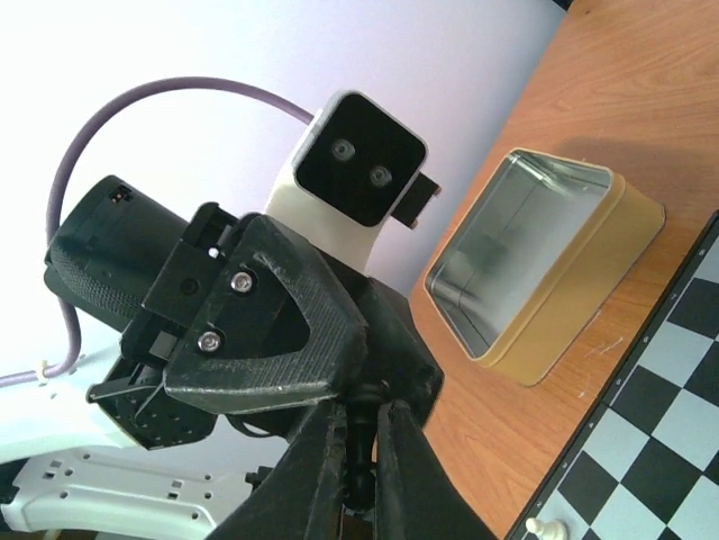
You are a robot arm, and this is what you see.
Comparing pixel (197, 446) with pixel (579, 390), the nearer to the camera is pixel (579, 390).
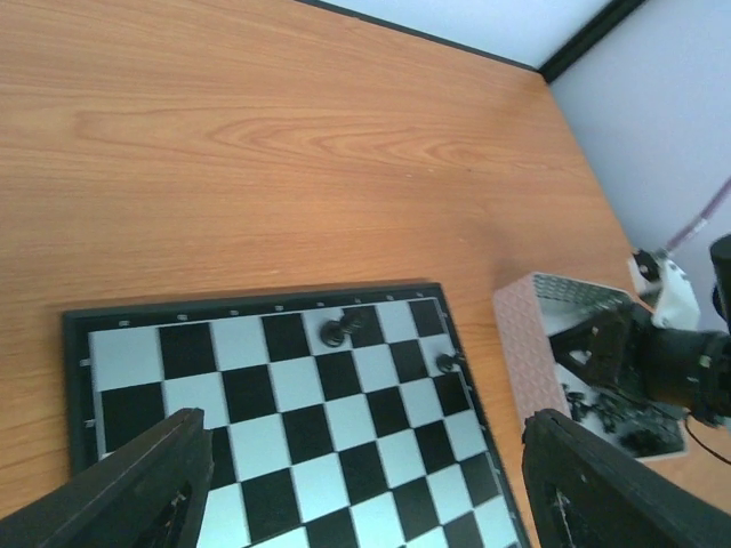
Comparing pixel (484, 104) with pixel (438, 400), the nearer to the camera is pixel (438, 400).
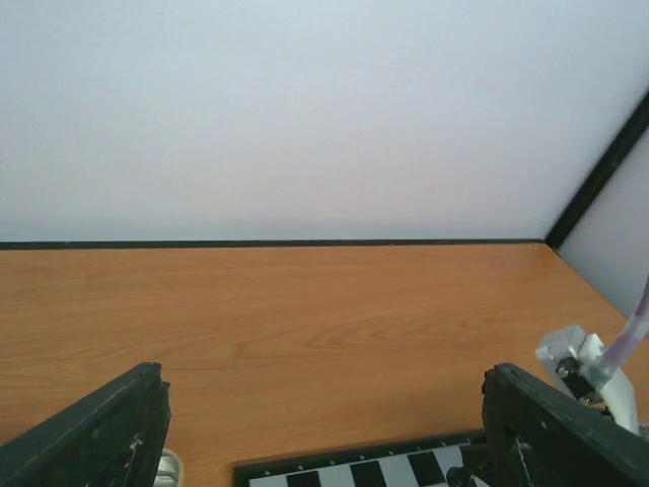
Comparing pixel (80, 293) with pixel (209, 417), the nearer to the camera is pixel (209, 417).
